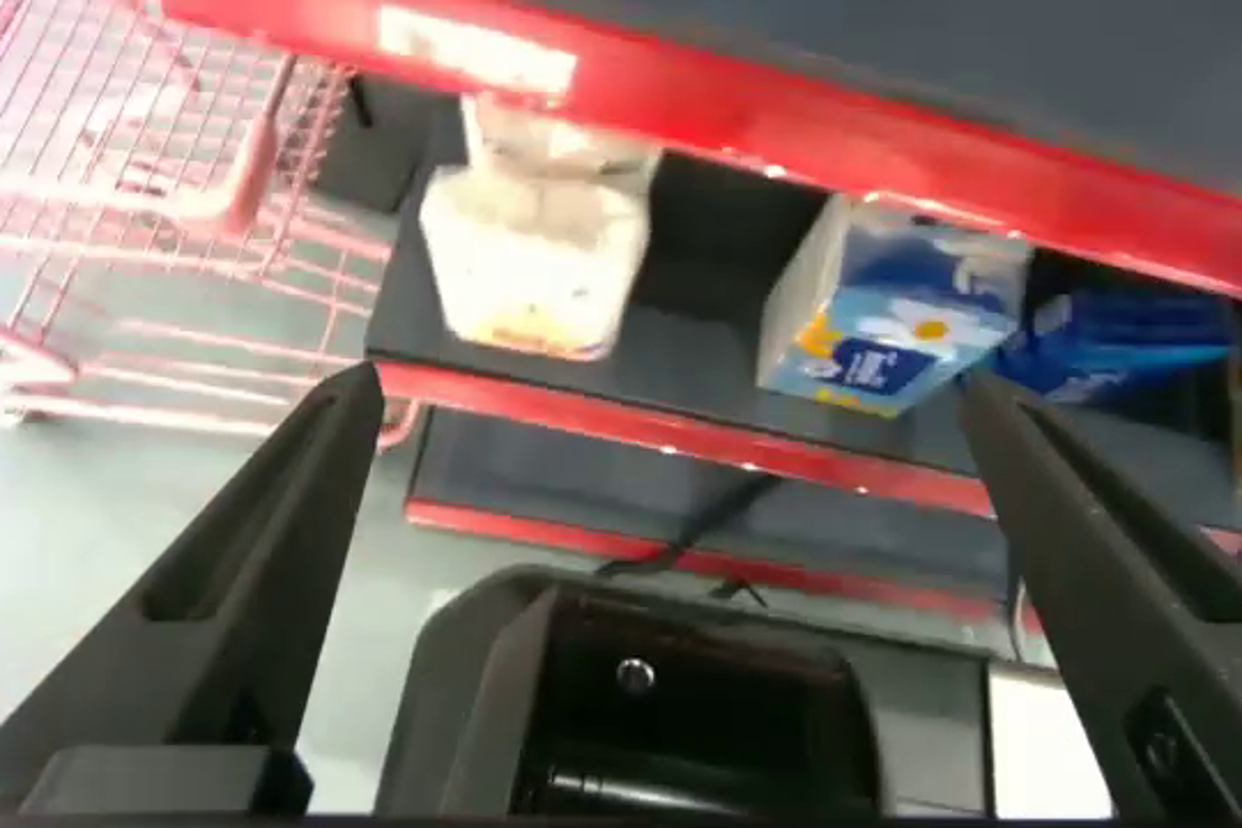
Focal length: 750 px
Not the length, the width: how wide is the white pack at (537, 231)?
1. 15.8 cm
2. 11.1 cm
1. 15.8 cm
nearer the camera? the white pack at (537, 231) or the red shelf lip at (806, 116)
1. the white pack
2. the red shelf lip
2. the red shelf lip
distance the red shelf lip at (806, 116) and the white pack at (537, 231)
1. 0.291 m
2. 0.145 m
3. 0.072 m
1. 0.291 m
